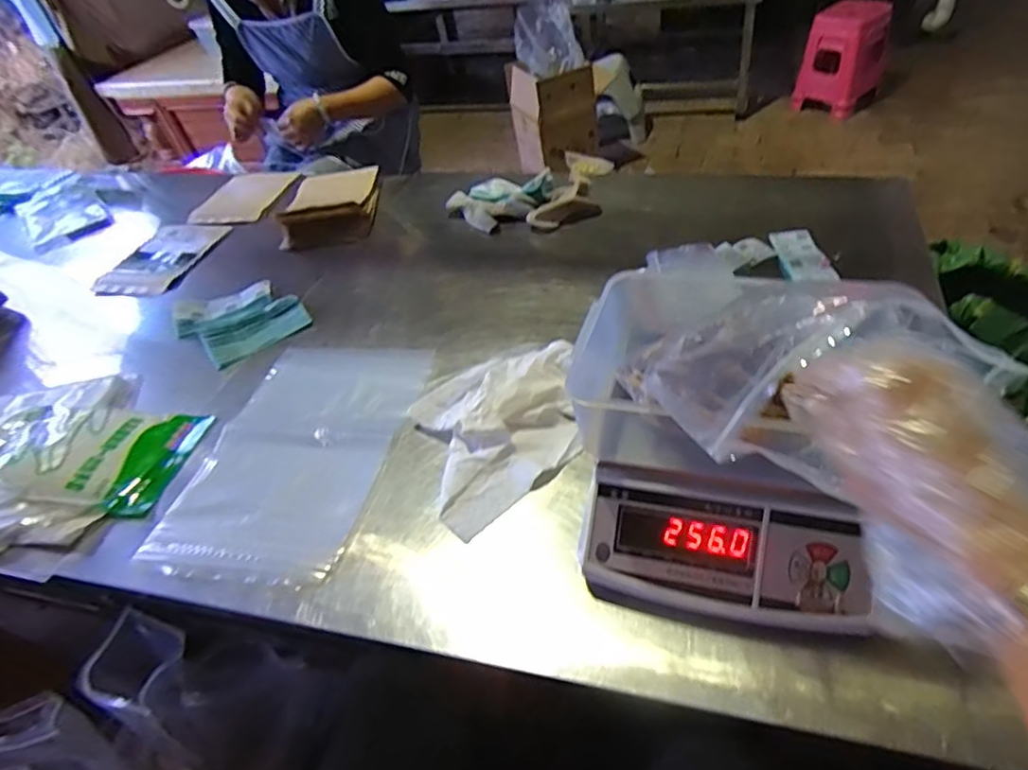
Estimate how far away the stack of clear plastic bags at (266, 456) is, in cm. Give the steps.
Endpoints: (135, 560), (432, 353)
True size ≈ 46.4 cm
Size in the image = √((432 - 135)² + (560 - 353)²) = 362 px
Focal length ≈ 580 px
Distance = focal length · true size / size in the image = 580 · 46.4 / 362 = 74.3 cm
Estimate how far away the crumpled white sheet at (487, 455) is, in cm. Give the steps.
Endpoints: (407, 412), (570, 363)
True size ≈ 21.1 cm
Size in the image = √((570 - 407)² + (412 - 363)²) = 170 px
Distance = focal length · true size / size in the image = 580 · 21.1 / 170 = 72.0 cm
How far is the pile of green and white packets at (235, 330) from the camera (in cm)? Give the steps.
Endpoints: (174, 314), (312, 322)
True size ≈ 22.6 cm
Size in the image = √((312 - 174)² + (322 - 314)²) = 138 px
Distance = focal length · true size / size in the image = 580 · 22.6 / 138 = 95.0 cm
